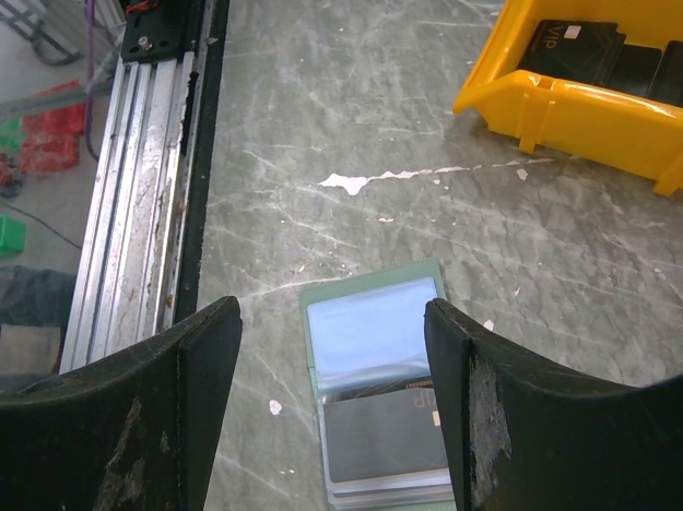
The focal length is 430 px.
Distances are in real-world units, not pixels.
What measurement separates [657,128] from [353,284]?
203 millimetres

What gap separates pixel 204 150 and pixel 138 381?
344mm

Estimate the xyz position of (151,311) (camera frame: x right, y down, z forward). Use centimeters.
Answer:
(-15.7, 4.7, 35.6)

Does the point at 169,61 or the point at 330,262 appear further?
the point at 169,61

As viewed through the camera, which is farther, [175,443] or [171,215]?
[171,215]

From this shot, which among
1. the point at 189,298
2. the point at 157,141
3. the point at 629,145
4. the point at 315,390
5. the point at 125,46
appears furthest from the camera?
the point at 125,46

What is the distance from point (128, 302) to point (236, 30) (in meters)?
0.277

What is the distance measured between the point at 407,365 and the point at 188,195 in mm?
242

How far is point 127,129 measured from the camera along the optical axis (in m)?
0.416

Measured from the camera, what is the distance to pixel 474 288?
0.961ft

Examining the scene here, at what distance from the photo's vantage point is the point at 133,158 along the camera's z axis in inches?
15.96

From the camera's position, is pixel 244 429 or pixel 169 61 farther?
pixel 169 61

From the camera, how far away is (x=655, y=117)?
0.217m

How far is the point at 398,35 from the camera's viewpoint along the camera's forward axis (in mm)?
365

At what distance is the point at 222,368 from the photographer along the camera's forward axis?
0.428 ft

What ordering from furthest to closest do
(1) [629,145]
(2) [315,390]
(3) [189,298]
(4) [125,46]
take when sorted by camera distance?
(4) [125,46] > (3) [189,298] > (2) [315,390] > (1) [629,145]

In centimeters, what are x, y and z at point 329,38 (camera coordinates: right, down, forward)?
(-1.1, -19.5, 38.4)

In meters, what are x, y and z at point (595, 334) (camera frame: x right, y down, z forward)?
(0.160, 0.050, 0.266)

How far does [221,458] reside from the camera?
1.011ft

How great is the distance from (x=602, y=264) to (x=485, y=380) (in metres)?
0.238

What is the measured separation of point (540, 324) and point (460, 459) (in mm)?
199

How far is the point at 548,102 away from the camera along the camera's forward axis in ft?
0.793

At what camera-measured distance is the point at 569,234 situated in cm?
28.6
